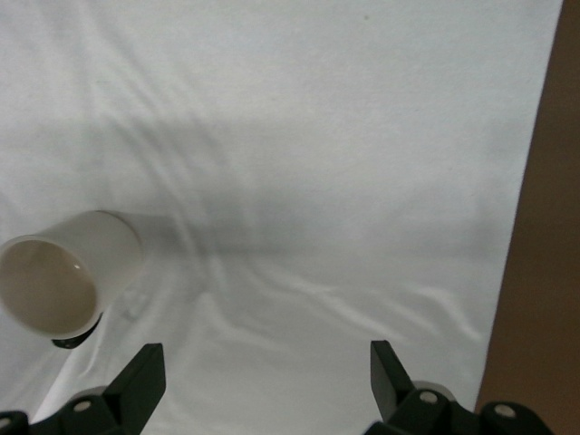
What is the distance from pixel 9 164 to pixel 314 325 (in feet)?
1.173

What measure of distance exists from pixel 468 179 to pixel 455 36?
0.125 m

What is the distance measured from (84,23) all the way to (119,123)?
0.089 m

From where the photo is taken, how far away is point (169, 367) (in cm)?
41.5

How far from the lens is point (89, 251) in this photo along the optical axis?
290 mm

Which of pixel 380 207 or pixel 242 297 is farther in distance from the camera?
pixel 242 297

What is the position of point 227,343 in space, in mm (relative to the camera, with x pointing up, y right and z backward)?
(-143, -75, -400)

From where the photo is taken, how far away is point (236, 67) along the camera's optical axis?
12.29 inches

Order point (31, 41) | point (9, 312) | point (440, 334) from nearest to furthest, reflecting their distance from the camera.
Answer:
point (9, 312)
point (31, 41)
point (440, 334)

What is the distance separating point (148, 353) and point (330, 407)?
0.348 meters

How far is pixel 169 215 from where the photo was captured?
0.357 metres

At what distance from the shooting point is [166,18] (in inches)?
11.95

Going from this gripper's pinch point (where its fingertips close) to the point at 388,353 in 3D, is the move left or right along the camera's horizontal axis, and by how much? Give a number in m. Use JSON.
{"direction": "right", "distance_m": 0.048}

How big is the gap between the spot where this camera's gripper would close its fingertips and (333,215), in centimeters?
20.0

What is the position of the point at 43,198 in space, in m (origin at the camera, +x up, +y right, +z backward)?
(0.022, -0.258, -0.360)

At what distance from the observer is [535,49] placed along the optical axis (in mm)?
291

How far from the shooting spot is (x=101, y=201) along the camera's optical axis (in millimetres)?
358

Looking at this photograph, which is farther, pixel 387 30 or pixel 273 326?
pixel 273 326

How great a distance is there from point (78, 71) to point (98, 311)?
0.219 m

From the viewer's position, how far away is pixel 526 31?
0.287m

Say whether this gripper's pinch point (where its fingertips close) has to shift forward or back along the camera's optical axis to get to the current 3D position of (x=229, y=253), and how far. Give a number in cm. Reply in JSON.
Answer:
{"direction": "forward", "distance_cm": 20.2}

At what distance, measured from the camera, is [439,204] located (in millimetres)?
336

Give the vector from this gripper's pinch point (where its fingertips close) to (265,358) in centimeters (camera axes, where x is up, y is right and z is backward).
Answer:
(-10.1, -1.9, -23.8)

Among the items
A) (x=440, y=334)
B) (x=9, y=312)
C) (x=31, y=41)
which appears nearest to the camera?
(x=9, y=312)

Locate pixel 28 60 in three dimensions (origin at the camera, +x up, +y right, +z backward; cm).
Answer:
(14.7, -24.4, -32.1)

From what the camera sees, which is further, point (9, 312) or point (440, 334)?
point (440, 334)

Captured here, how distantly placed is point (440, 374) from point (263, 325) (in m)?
0.209
